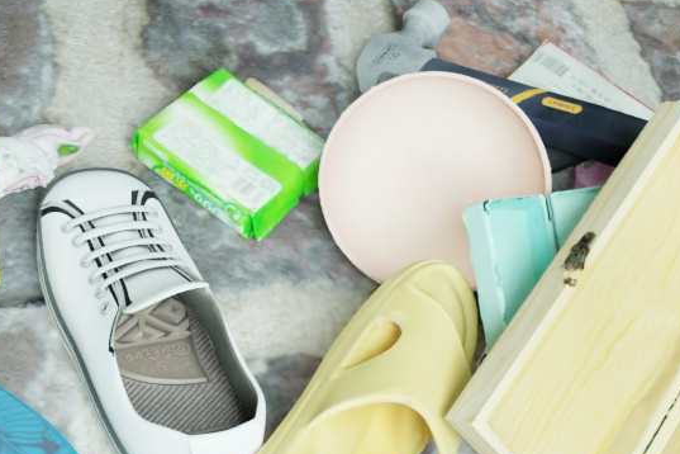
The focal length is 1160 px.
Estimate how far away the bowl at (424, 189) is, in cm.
79.1
